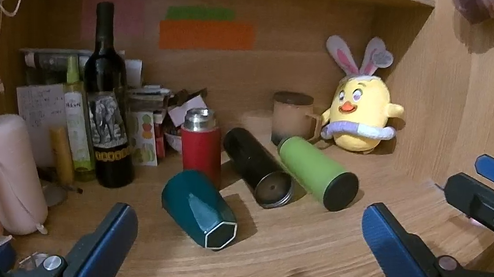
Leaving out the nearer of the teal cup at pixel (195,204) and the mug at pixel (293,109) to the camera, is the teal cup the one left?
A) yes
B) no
B) no
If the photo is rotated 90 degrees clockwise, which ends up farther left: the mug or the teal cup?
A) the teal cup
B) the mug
A) the teal cup
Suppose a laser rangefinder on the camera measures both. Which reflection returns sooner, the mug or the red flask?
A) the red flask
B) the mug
A) the red flask
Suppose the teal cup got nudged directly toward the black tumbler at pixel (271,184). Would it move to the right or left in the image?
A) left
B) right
B) right
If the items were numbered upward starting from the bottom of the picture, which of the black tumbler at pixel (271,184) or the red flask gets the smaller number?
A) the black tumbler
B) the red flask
A) the black tumbler
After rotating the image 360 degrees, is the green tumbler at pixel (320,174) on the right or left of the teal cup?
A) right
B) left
A) right
